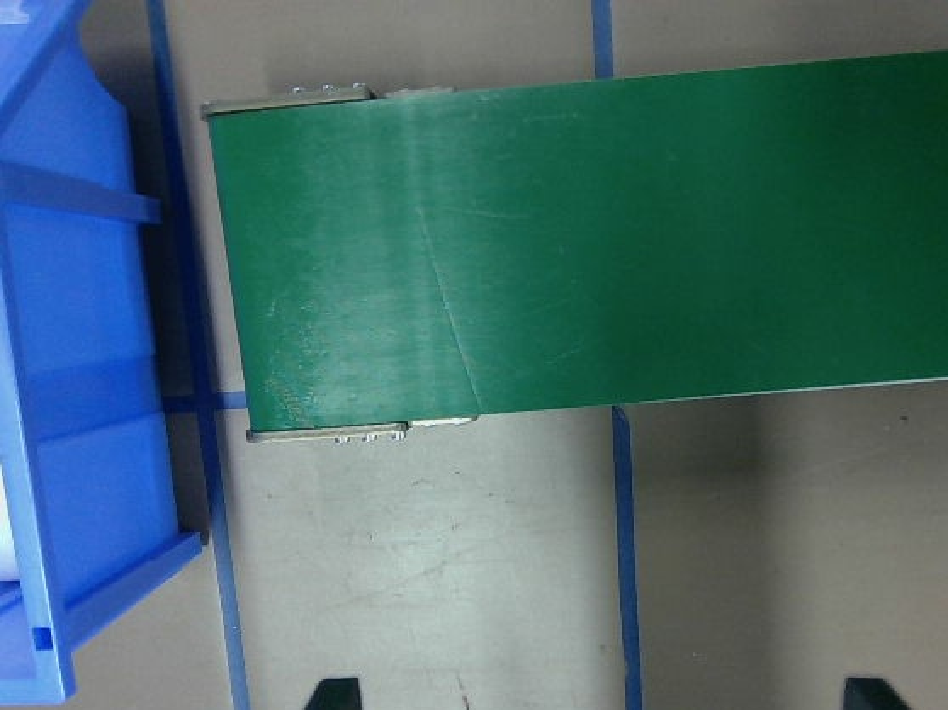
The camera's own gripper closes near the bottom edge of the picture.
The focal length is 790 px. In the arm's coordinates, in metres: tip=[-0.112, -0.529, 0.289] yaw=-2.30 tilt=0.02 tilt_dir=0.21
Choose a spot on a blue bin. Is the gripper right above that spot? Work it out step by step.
Blue bin: at (89, 513)
Going straight down, the gripper lands at: (582, 458)
Error right in the image: about -0.236 m
Error up in the image: about -0.007 m
Image right, in the arm's axes = (cos(yaw), sin(yaw)) = (cos(-2.30), sin(-2.30)) = (-0.666, -0.746)
Image up, in the arm's axes = (-sin(yaw), cos(yaw)) = (0.746, -0.666)
Move = error right * image right + error up * image up = -0.236 * (-0.666, -0.746) + (-0.007) * (0.746, -0.666) = (0.152, 0.181) m
Target = tip + move = (-0.112, -0.529) + (0.152, 0.181) = (0.040, -0.348) m
Distance to move = sqrt(0.152^2 + 0.181^2) = 0.236 m
Lined up (within 0.02 m)? 0.236 >= 0.02, so no
